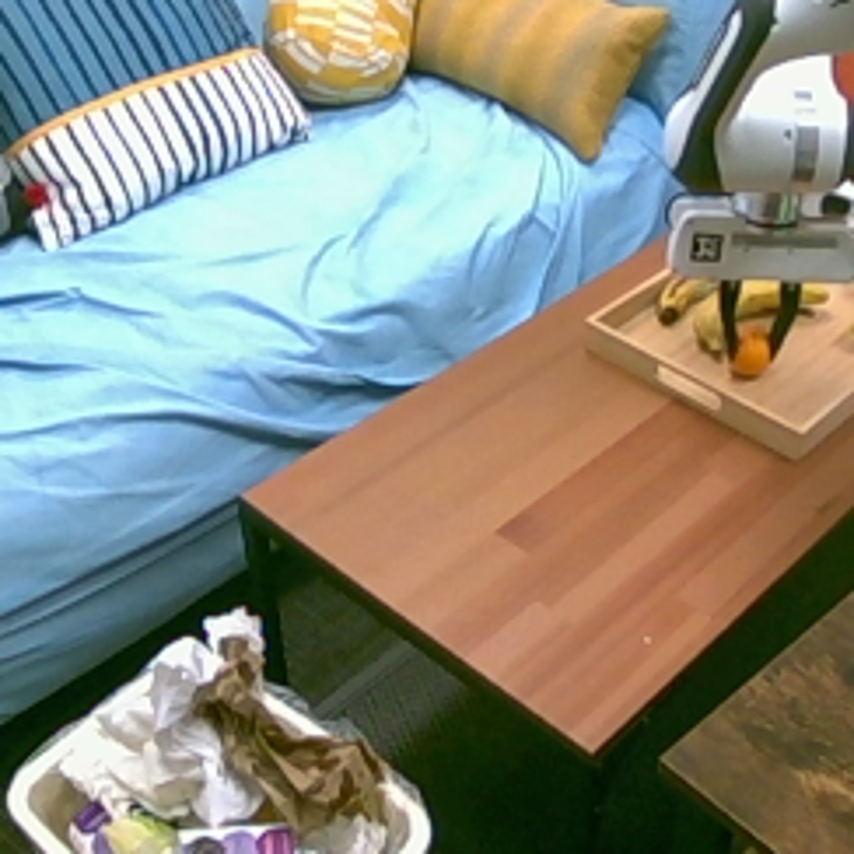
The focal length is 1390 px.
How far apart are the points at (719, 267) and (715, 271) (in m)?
0.005
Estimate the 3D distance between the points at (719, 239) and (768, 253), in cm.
5.3
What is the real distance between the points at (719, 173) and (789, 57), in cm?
14.9
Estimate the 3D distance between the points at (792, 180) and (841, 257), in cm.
18.7
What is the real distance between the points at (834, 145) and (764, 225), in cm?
16.1
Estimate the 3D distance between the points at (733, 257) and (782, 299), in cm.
7.5
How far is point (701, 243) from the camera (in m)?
1.423
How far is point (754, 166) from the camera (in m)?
1.254
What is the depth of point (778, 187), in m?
1.277
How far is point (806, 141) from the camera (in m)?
1.253
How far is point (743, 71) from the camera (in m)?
1.157
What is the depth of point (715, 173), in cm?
125.2
